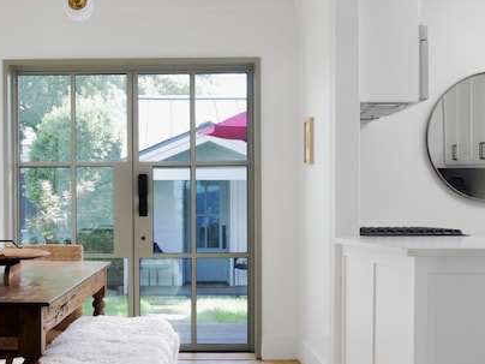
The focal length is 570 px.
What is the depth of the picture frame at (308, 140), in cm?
370.9
